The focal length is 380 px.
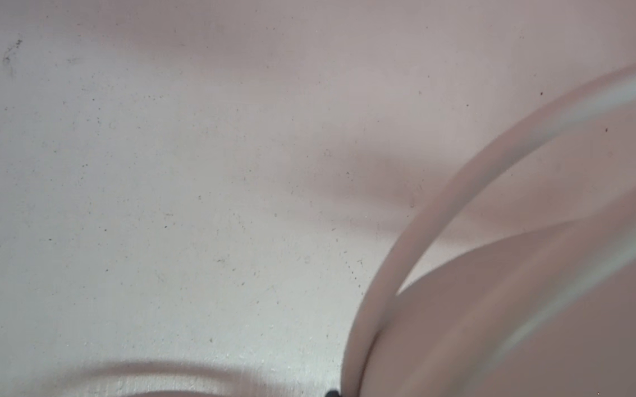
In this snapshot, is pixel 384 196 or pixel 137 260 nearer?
pixel 137 260

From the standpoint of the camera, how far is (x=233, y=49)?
7.82 inches

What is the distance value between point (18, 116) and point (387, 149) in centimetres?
17.9

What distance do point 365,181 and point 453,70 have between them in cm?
8.6

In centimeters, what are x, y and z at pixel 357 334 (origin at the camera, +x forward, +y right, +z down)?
(6.4, 0.7, 2.2)

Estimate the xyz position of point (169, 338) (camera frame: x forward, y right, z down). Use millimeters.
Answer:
(205, -77, 69)

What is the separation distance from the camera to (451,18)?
22.3 centimetres

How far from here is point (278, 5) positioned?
0.660 feet

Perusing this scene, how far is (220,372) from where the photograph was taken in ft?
0.697

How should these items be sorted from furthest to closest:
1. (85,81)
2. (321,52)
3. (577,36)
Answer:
(577,36)
(321,52)
(85,81)

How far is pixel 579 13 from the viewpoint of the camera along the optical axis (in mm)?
244

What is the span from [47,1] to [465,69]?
217mm

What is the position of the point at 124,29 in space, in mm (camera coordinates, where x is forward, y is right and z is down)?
(187, -90, -74)

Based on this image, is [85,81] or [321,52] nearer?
[85,81]

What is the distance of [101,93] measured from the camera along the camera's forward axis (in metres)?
0.188

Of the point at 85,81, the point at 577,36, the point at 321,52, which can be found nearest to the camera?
the point at 85,81

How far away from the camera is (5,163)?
0.182 meters

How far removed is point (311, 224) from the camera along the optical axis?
21.6 cm

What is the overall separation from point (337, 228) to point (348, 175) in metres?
0.030

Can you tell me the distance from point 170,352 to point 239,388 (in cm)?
4.3

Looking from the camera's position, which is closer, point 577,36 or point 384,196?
point 384,196

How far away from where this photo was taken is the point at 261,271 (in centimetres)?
21.2
